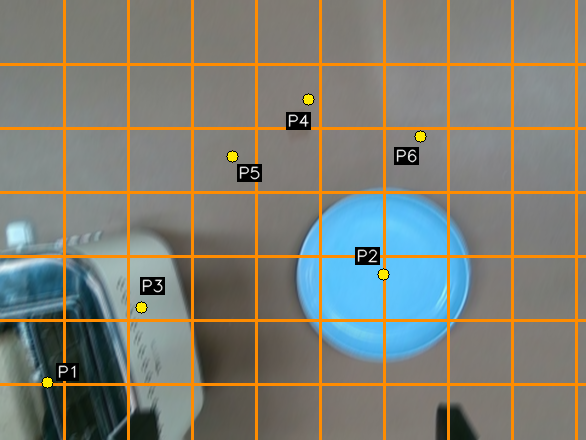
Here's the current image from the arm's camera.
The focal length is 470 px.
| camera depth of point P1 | 16.5 inches. |
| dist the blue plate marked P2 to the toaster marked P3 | 10.6 inches. |
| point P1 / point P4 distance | 15.3 inches. |
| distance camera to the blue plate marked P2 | 21.6 inches. |
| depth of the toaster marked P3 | 18.1 inches. |
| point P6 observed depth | 21.3 inches. |
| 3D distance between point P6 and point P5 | 8.7 inches. |
